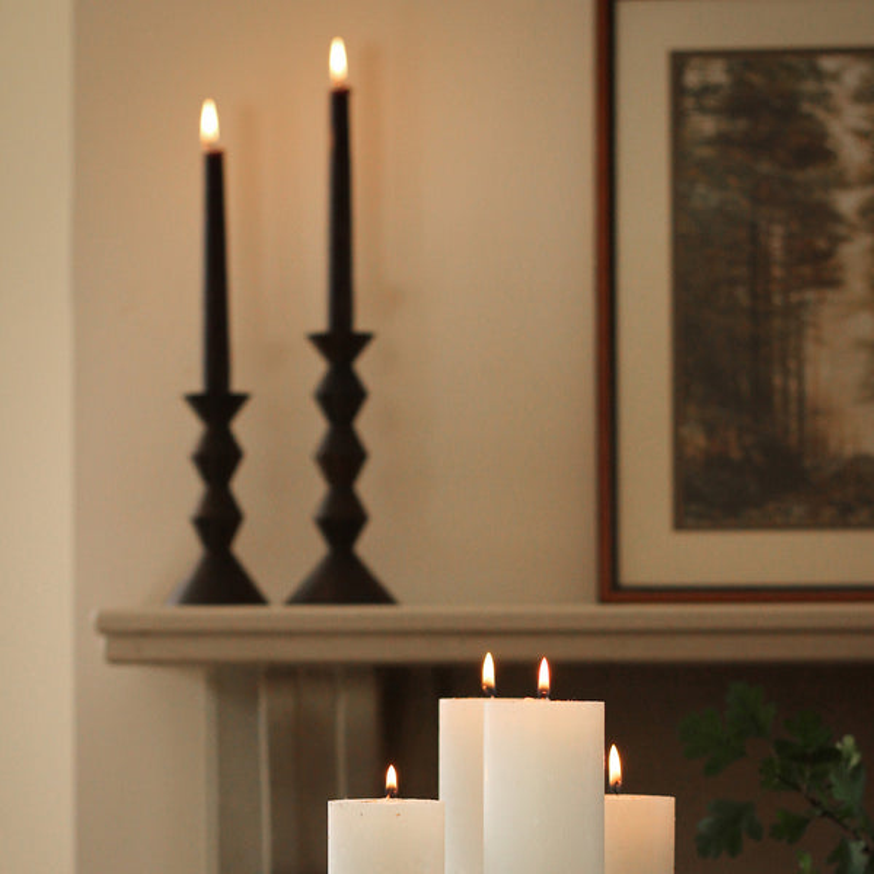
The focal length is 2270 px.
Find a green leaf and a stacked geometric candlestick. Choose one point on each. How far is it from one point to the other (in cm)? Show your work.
Green leaf: pixel (727, 828), depth ≈ 151.3 cm
Stacked geometric candlestick: pixel (341, 388), depth ≈ 211.4 cm
Offset in the image plane ≈ 41.7 cm
Depth offset = 211.4 - 151.3 = 60.1 cm
Total distance = √(offset in the image plane² + depth offset²) = √(41.7² + 60.1²) = 73.1 cm
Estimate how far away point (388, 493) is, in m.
2.219
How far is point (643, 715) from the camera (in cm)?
220.9
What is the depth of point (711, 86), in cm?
219.4
